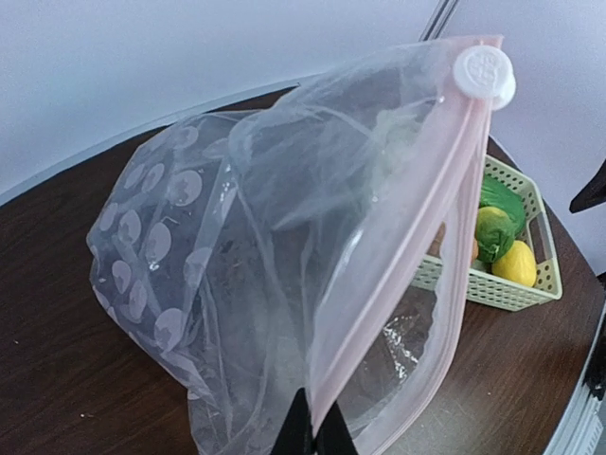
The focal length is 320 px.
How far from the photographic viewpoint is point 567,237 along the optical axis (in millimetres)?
525

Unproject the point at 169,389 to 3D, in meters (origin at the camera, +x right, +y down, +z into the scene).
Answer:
(-0.134, 0.143, 0.258)

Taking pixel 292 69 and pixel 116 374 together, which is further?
pixel 292 69

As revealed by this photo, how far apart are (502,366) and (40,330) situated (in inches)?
21.87

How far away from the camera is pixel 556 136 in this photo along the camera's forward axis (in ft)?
1.678

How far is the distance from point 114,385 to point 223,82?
1.421 feet

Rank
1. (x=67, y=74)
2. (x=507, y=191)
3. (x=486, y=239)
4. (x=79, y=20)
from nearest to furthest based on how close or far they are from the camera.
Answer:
(x=79, y=20) < (x=67, y=74) < (x=486, y=239) < (x=507, y=191)

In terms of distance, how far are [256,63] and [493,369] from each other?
22.16 inches

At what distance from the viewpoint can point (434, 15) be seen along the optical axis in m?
0.580

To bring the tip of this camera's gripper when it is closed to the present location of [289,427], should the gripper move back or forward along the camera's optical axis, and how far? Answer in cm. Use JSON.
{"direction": "back", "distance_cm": 2.4}

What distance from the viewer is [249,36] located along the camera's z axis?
398 millimetres

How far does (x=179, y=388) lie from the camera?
0.858ft

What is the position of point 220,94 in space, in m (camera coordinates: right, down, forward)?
(-0.143, -0.225, 0.456)

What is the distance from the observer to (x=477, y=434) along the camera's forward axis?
0.300 meters

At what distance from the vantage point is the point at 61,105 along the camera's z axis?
0.287 meters

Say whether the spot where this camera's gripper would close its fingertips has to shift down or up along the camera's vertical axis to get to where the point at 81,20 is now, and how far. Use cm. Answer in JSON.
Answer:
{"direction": "up", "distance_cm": 28.6}

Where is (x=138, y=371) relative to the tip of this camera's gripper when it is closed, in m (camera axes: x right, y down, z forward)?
(-0.166, 0.075, 0.165)

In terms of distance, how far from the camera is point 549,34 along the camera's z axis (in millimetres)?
423

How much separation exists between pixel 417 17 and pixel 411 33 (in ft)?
0.151

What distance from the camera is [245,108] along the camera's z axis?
1.483ft

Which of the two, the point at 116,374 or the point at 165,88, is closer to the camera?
the point at 116,374

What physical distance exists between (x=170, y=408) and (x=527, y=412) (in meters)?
0.445

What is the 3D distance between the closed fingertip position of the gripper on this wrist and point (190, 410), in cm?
22.4

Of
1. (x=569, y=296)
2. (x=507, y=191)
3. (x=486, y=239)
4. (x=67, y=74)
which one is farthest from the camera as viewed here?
(x=569, y=296)

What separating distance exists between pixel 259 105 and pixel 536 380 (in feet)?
1.932

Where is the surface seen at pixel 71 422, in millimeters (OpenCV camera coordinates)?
(-231, 178, 212)

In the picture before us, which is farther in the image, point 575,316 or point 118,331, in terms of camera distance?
point 575,316
